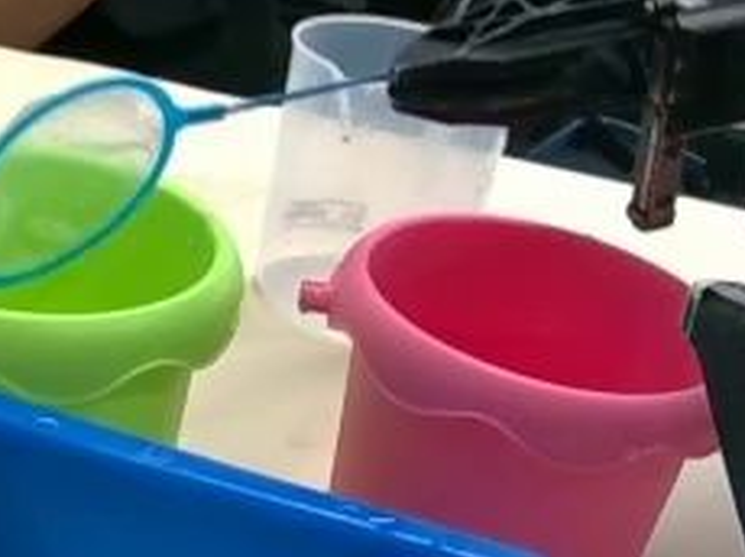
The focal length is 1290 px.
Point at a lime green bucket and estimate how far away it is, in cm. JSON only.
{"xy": [105, 338], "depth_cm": 32.3}
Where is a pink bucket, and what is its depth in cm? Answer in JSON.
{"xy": [523, 409], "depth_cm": 31.5}
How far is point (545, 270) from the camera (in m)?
0.405
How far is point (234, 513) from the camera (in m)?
0.292
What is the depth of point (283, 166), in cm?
52.7
